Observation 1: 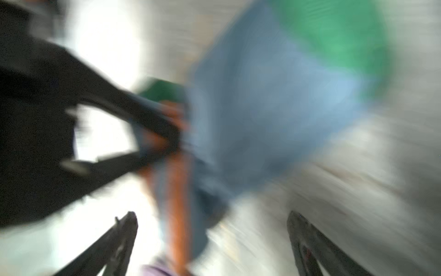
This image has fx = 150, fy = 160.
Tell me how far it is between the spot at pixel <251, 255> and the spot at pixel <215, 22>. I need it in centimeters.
About 17.3 centimeters

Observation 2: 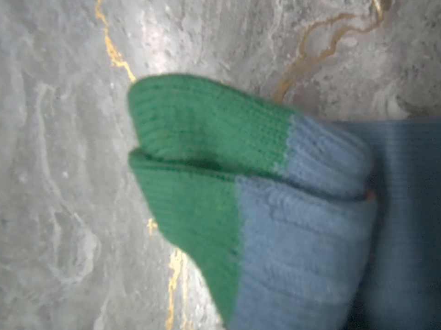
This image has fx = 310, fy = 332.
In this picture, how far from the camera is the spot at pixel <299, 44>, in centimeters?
About 9.7 centimeters

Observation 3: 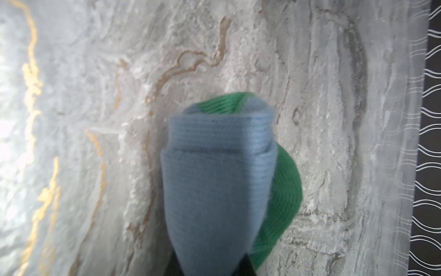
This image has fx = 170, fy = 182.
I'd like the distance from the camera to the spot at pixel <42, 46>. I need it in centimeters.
About 6.0 centimeters

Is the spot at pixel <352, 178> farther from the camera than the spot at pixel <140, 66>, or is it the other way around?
The spot at pixel <352, 178>

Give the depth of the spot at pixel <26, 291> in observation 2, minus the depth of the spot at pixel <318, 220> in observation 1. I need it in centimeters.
3.2 centimeters

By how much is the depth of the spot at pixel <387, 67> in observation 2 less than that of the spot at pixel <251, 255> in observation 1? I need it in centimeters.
2.7 centimeters

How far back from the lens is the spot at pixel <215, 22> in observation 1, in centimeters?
About 12.5 centimeters

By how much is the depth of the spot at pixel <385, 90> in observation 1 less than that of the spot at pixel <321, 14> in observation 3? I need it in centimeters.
8.1 centimeters

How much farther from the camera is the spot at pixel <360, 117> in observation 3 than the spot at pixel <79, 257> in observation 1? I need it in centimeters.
17.2 centimeters

